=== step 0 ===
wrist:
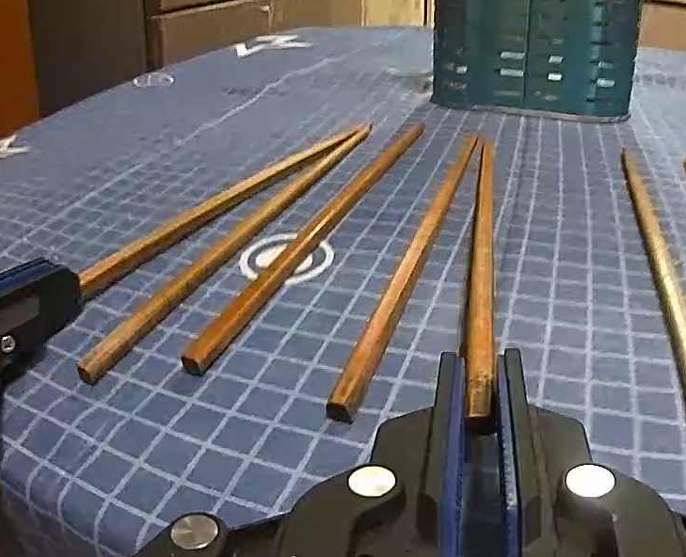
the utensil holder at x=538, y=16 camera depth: 34.3 cm
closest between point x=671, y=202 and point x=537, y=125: Point x=671, y=202
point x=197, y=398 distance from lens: 16.0 cm
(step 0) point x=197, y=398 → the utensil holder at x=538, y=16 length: 32.5 cm
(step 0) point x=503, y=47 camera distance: 36.4 cm
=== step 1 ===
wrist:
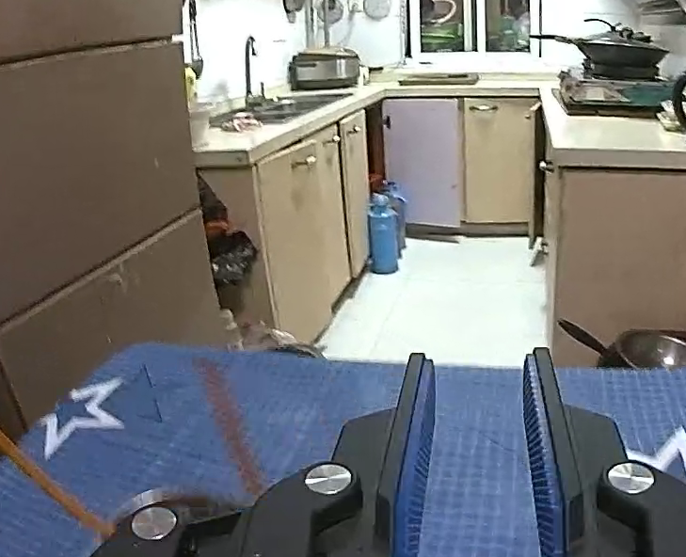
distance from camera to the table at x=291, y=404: 61.4 cm
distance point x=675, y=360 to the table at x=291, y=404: 112.1 cm
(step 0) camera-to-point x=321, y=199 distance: 27.4 cm
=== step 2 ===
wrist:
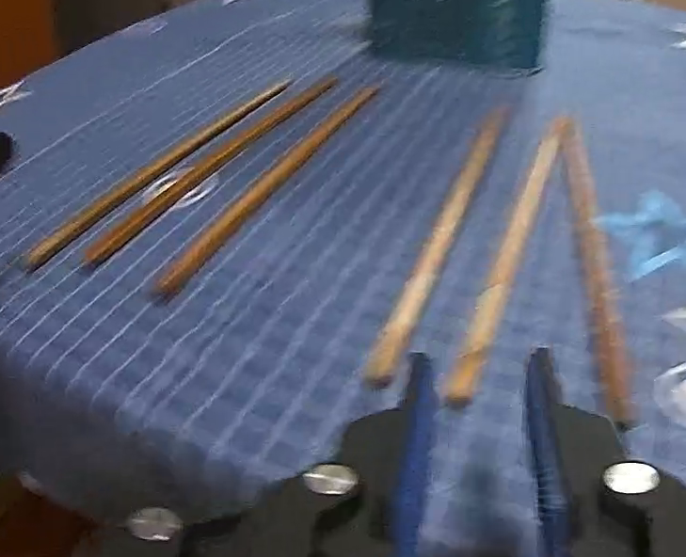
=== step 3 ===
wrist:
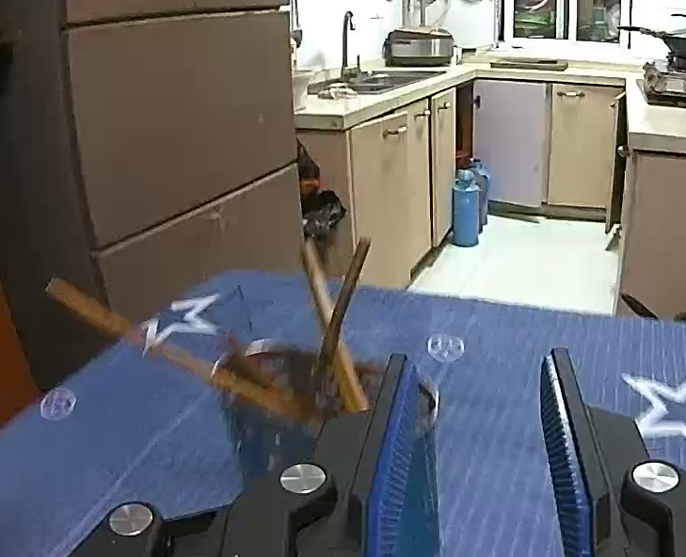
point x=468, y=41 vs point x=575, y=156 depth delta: 41.5 cm
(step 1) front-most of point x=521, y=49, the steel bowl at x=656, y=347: The steel bowl at x=656, y=347
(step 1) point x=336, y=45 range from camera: 317.1 cm
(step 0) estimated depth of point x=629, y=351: 16.0 cm
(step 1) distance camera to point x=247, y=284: 172.8 cm
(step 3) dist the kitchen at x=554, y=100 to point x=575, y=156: 31.0 cm
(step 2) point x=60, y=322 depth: 21.9 cm
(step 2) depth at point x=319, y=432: 17.4 cm
